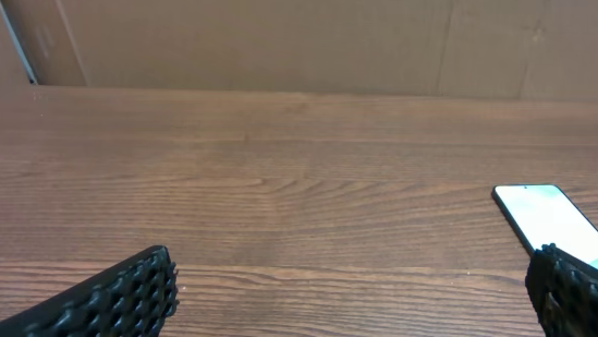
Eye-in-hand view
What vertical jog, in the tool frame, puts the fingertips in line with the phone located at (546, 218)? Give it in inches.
5.8 inches down.

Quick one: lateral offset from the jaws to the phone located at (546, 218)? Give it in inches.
7.8 inches to the right.

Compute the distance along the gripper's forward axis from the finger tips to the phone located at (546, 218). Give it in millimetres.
206 millimetres.

